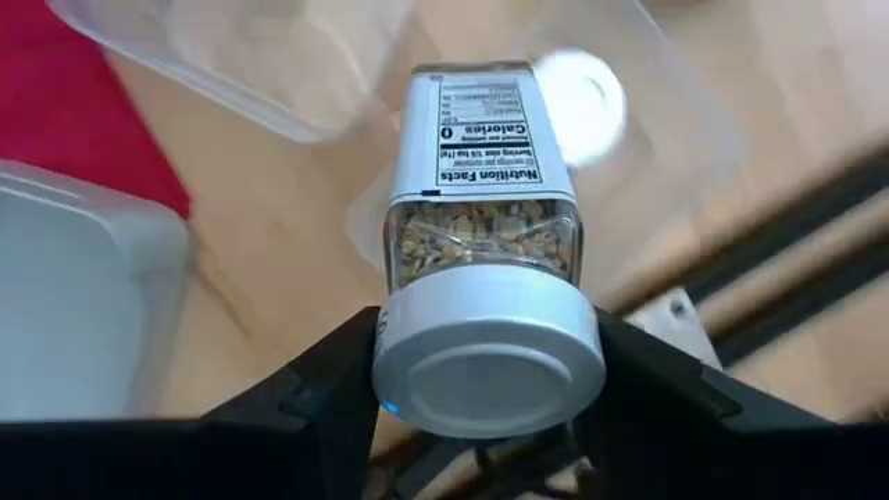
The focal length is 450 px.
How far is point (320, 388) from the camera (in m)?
0.064
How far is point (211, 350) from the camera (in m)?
0.292
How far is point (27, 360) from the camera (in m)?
0.280
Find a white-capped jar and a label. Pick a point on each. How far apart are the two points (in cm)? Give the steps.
White-capped jar: pixel (489, 365), depth ≈ 8.1 cm
Label: pixel (486, 143), depth ≈ 11.2 cm
Gap across the image ≈ 4.7 cm
Depth gap = 11.2 - 8.1 = 3.1 cm
Distance = sqrt(gap across the image^2 + depth gap^2) = sqrt(4.7^2 + 3.1^2) = 5.6 cm
